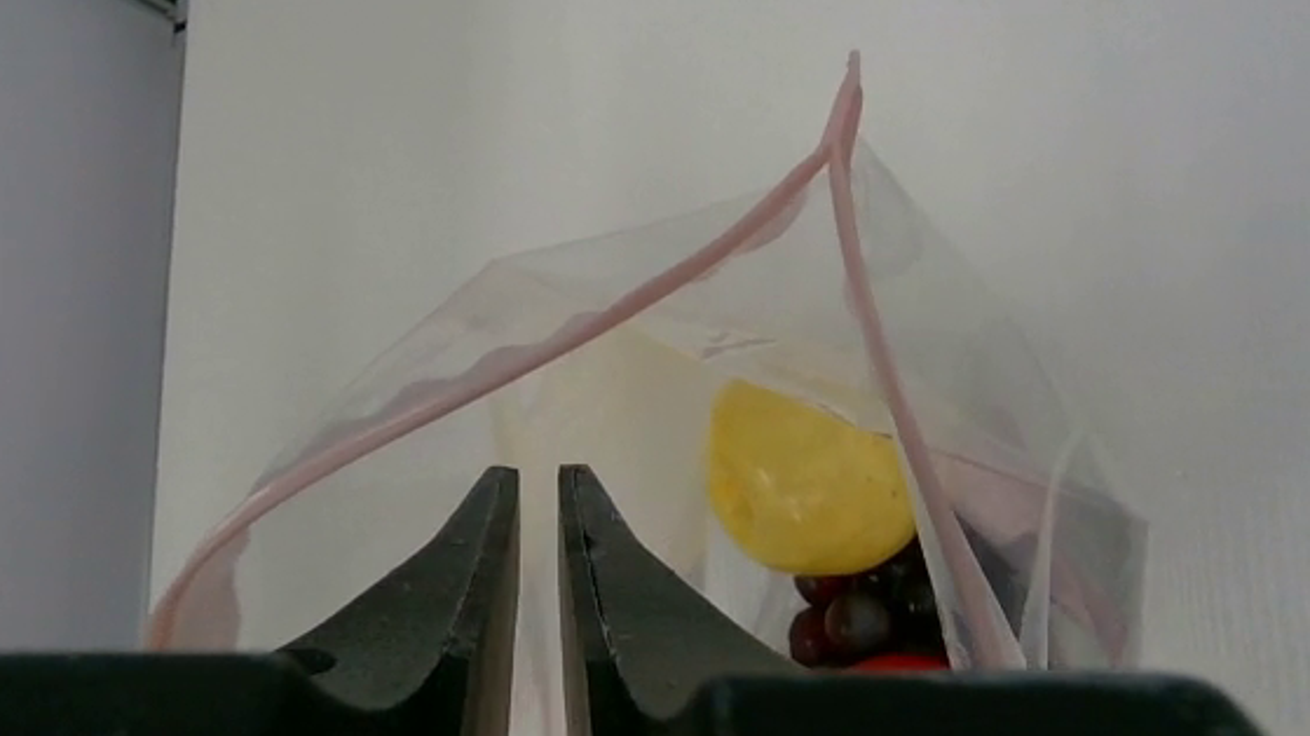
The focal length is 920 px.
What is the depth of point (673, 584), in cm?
9.5
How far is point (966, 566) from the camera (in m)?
0.299
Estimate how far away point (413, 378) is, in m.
0.499
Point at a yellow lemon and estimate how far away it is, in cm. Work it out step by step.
Position in the image: (807, 486)
Endpoints: (708, 453), (909, 536)
Apparent size = √((909 − 708)² + (536 − 453)²) = 217 px
Actual size ≈ 6.6 cm
Distance from the camera = focal length × actual size / apparent size = 920 × 6.6 / 217 = 28.0 cm
